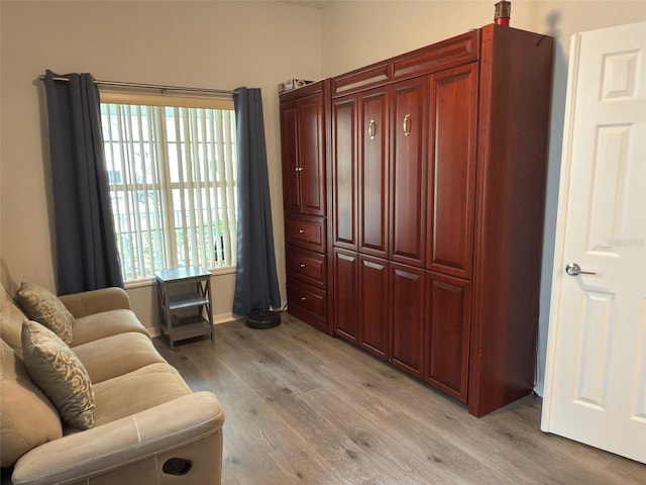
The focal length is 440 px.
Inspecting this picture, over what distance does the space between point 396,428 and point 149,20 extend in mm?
3397

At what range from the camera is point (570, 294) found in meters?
2.15

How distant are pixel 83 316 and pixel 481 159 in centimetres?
268

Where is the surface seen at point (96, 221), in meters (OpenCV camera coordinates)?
(-1.67, -0.15, 3.26)

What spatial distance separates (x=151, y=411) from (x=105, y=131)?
2551 mm

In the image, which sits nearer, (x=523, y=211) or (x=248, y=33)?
(x=523, y=211)

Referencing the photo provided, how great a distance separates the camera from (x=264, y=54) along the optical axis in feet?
13.0

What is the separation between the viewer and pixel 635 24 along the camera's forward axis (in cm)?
184

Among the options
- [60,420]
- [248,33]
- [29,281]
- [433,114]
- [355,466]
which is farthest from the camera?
[248,33]

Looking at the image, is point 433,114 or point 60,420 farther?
point 433,114

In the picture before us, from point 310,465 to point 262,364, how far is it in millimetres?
1185

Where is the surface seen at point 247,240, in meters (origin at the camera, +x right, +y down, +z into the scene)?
(-0.67, -0.01, 3.96)

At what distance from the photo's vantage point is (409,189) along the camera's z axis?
8.92 ft

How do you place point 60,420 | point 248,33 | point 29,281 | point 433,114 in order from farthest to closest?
point 248,33, point 29,281, point 433,114, point 60,420

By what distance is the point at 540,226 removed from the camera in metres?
2.51

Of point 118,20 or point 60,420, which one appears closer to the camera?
point 60,420

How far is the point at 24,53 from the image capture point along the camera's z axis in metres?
3.04

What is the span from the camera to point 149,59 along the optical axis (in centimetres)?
347

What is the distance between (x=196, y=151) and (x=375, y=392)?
2456 mm

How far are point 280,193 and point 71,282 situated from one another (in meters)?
1.90

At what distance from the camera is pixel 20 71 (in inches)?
120

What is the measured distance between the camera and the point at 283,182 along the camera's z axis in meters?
4.18

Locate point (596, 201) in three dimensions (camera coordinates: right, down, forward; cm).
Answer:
(125, -19, 203)
